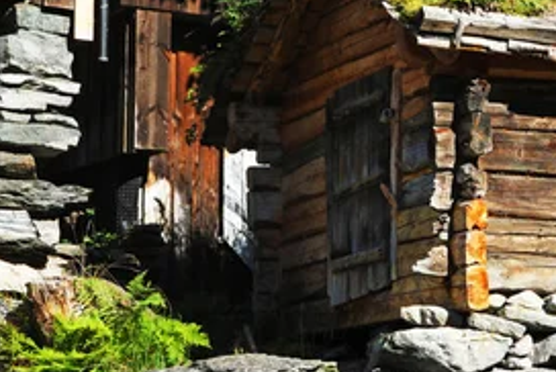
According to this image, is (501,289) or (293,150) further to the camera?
(293,150)

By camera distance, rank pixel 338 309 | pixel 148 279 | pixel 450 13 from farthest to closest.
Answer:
pixel 148 279
pixel 338 309
pixel 450 13

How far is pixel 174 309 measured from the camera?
650 inches

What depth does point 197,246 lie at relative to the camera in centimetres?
1858

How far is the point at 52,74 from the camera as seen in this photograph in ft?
49.9

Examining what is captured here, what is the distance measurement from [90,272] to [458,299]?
13.0 feet

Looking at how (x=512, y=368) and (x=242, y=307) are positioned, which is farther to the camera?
(x=242, y=307)

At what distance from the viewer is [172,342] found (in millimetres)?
14200

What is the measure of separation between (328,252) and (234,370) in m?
2.38

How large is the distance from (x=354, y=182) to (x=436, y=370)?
7.73ft

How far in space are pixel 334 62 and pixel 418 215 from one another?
2.22 meters

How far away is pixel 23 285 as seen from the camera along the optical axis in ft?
49.0

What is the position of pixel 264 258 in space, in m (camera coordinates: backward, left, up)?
(-16.33, 0.11, -0.62)

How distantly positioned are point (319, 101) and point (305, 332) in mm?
1904

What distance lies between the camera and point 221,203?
18814 mm

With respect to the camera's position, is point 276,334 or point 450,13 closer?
point 450,13

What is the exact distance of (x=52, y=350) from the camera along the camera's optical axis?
550 inches

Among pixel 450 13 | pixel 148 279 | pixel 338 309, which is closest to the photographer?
pixel 450 13

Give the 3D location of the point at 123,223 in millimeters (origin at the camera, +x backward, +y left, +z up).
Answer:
(-18843, 1517, -370)

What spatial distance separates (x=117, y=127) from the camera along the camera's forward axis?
61.9 feet

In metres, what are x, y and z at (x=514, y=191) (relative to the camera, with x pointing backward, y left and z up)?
(-13.60, -1.70, -0.04)

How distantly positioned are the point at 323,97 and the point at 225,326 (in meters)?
2.09

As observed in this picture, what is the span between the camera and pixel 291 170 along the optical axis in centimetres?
1628
